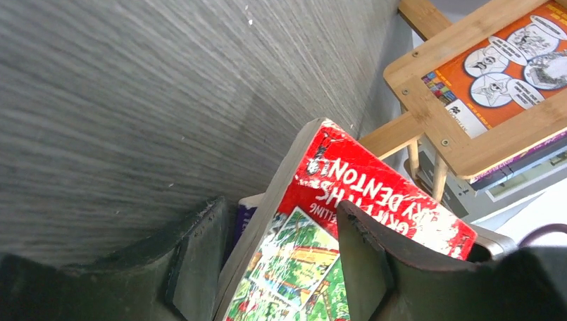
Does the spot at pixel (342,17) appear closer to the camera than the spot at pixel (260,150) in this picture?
no
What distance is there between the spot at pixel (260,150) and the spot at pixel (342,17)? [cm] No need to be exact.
approximately 13 cm
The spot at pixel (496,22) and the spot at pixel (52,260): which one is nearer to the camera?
the spot at pixel (52,260)
